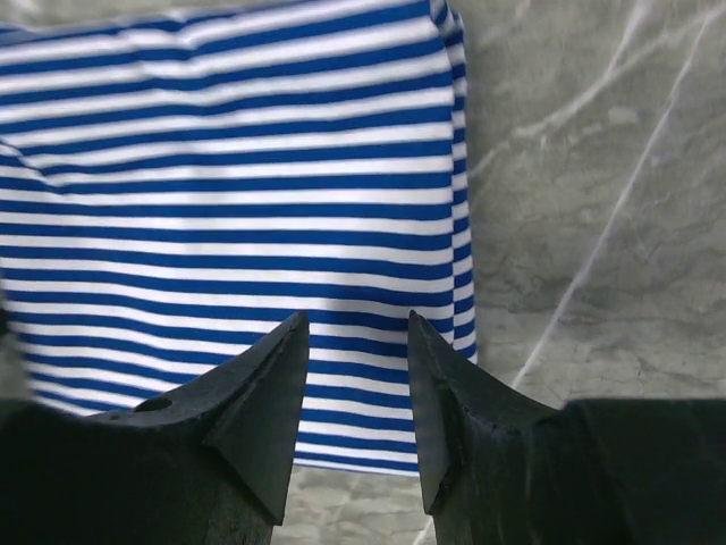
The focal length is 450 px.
The surface at (630, 189) lies at roughly 15 cm from the camera.
The distance separating the surface at (467, 50) and the surface at (327, 87) is roughly 5 cm.
The vector from the surface at (507, 23) to the surface at (114, 396) has a length of 22 cm.
The z-distance from the camera to the surface at (114, 396) is 20 cm.
The range from the camera to the surface at (507, 23) is 14 cm.
Of the surface at (591, 18) and the surface at (664, 363), the one nearer the lens is the surface at (591, 18).
